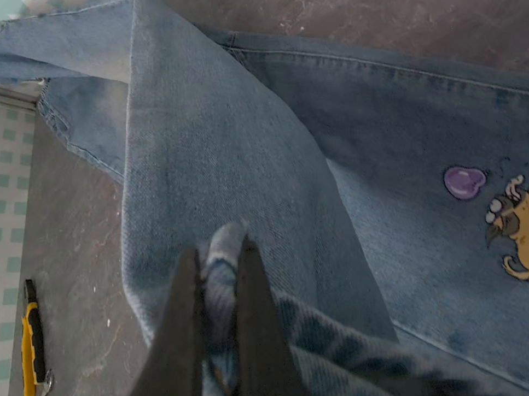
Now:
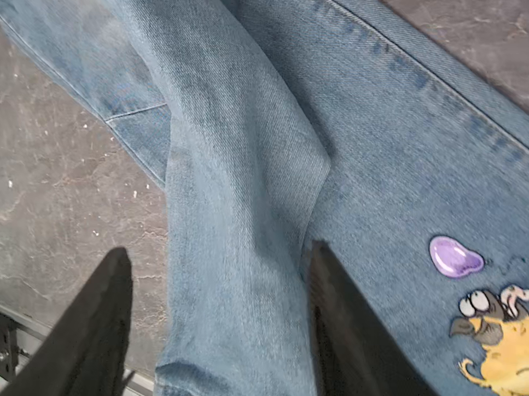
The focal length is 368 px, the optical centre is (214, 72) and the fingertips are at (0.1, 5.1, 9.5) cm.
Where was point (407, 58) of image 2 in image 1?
[377, 64]
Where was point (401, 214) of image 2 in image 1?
[417, 170]
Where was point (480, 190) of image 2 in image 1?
[454, 121]
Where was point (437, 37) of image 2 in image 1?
[392, 47]
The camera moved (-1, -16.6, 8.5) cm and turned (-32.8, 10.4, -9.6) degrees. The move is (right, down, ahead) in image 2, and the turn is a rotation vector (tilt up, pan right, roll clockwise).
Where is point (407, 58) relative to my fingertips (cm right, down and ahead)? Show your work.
In image 1: (377, 64)
Lens distortion: small
Without the rotation = (377, 64) rotated by (32.8, -10.4, 9.6) degrees = (340, -139)
Parallax in y = -139 - 58 = -197 px
Pixels from centre = -139 - 72 = -211 px
Depth = (focal length * move down - pixels from centre * move ahead) / parallax = (368 * (-16.6) - (-211) * 8.5) / (-197) = (-6108.8 - (-1793.5)) / (-197) = -4315.3 / (-197) = 21.9 cm
Right of the camera = (x - centre x) * depth / focal length = (407 - 214) * 21.9 / 368 = 11.5 cm
Down from the camera = (y - centre y) * depth / focal length = (58 - 72) * 21.9 / 368 = -0.8 cm
Offset = (right, down, depth) - fingertips = (11.5, -0.8, 21.9) - (0.1, 5.1, 9.5) = (11.4, -5.9, 12.4) cm
If I closed now, would that point be between the fingertips? no
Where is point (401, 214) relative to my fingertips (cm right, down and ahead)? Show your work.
In image 1: (417, 170)
Lens distortion: small
Without the rotation = (417, 170) rotated by (32.8, -10.4, 9.6) degrees = (335, -20)
Parallax in y = -20 - 214 = -234 px
Pixels from centre = -20 - 72 = -92 px
Depth = (focal length * move down - pixels from centre * move ahead) / parallax = (368 * (-16.6) - (-92) * 8.5) / (-234) = (-6108.8 - (-782)) / (-234) = -5326.8 / (-234) = 22.8 cm
Right of the camera ≈ 11.6 cm
Down from the camera ≈ 8.2 cm
Offset = (right, down, depth) - fingertips = (11.6, 8.2, 22.8) - (0.1, 5.1, 9.5) = (11.5, 3.1, 13.3) cm
If I closed now, would that point be between the fingertips? no
